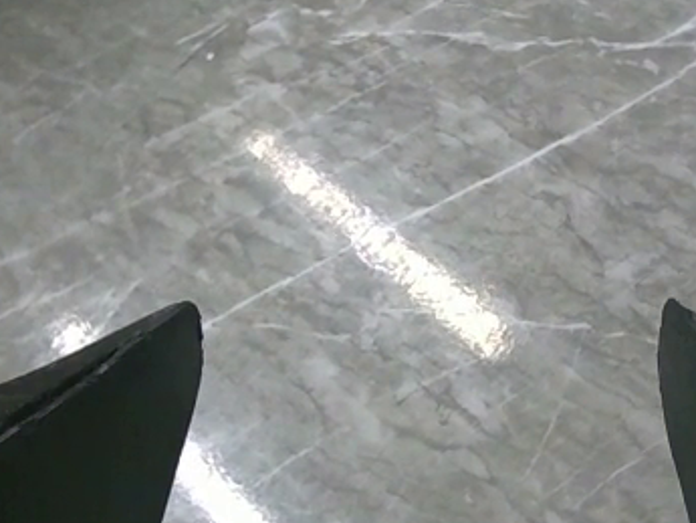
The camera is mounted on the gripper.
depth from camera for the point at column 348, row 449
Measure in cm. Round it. Around 34 cm.
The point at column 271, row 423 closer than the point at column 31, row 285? Yes.
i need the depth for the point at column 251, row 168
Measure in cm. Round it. Around 40 cm.
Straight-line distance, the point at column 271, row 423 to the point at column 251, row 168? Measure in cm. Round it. Around 13 cm.
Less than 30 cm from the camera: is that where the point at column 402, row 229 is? No.
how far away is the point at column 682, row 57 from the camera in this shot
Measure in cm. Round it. Around 36 cm.
